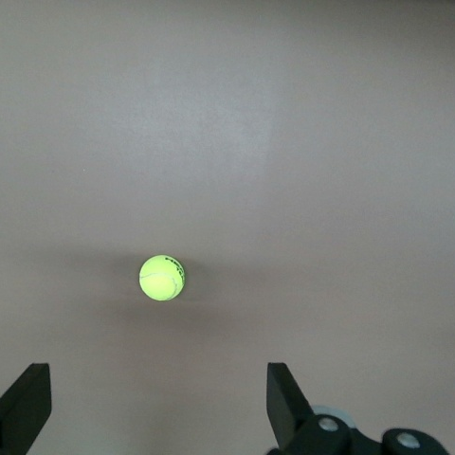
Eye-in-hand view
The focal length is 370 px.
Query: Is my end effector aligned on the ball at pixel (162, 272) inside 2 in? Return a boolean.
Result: True
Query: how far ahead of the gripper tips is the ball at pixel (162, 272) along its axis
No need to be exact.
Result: 13 in.
